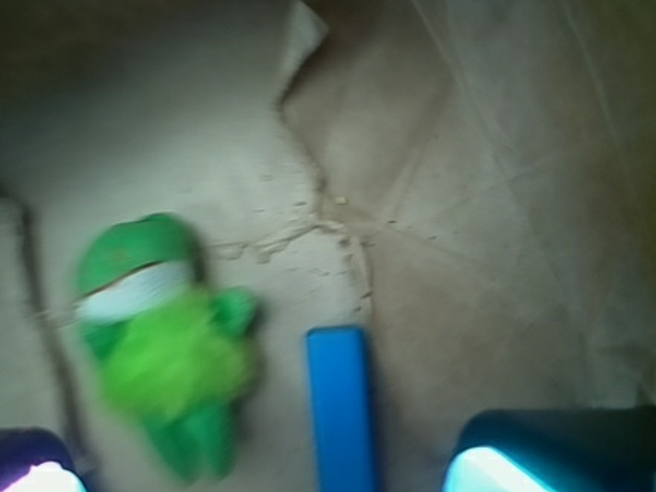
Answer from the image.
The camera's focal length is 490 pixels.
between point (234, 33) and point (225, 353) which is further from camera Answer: point (234, 33)
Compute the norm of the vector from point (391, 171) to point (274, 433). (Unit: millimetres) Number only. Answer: 99
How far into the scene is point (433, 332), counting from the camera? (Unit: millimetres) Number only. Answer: 164
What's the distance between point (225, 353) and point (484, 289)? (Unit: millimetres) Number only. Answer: 87
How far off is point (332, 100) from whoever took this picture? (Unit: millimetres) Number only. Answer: 169
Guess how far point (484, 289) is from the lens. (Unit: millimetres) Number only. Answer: 169
